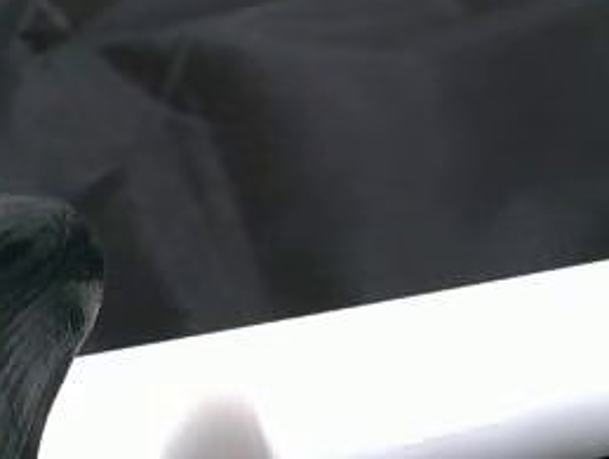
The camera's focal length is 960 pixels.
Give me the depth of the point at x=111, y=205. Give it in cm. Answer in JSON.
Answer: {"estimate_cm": 23.8}
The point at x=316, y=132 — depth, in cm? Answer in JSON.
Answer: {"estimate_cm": 25.0}
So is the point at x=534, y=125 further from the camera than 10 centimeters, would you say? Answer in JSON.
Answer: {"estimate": true}
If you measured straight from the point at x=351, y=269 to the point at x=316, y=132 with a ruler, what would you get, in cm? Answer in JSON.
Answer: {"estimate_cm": 5.2}
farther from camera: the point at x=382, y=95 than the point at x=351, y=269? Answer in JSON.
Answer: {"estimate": true}
